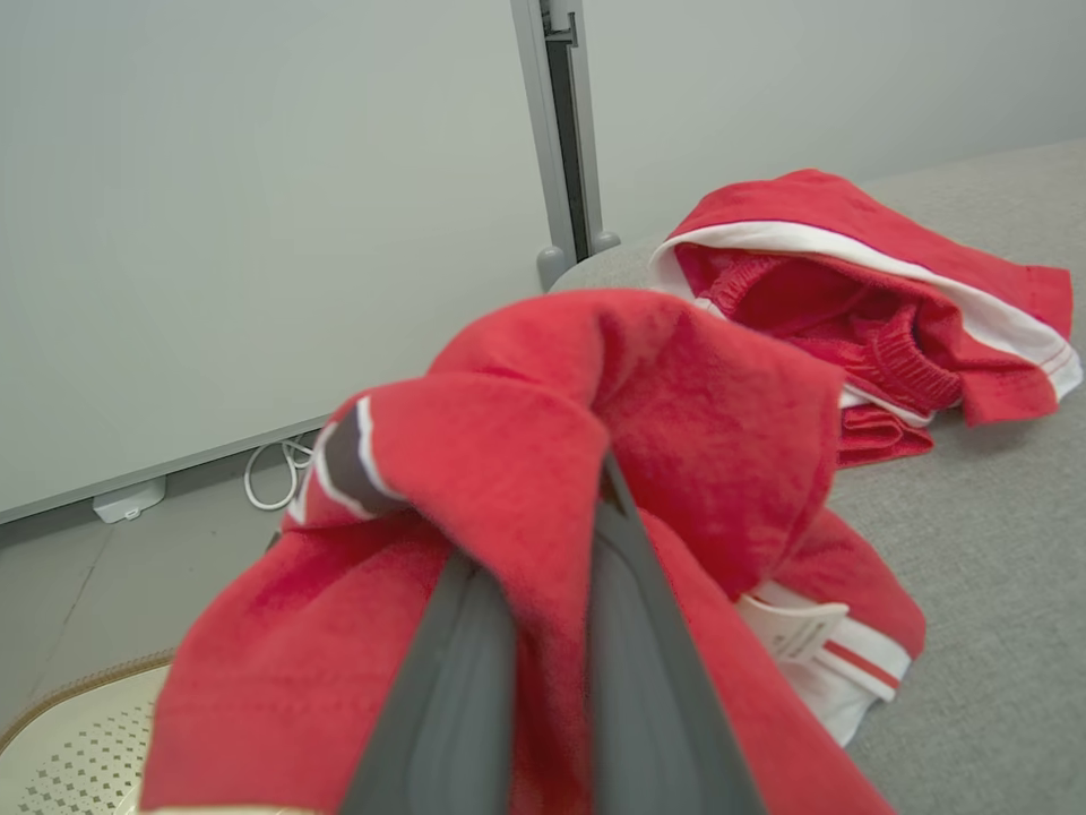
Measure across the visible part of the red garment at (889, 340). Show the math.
Real size ≈ 19.0 cm
Endpoints: (661, 246), (1054, 409)
Size in the image = √((1054 - 661)² + (409 - 246)²) = 425 px
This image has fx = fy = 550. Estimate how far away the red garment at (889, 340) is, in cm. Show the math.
Distance from the camera = focal length × real size / size in the image = 550 × 19.0 / 425 = 24.6 cm
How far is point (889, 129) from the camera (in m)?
0.767
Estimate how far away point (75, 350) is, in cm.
66.3
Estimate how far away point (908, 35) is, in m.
0.687
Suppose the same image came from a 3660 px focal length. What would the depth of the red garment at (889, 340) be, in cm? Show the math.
Distance from the camera = focal length × real size / size in the image = 3660 × 19.0 / 425 = 163.6 cm
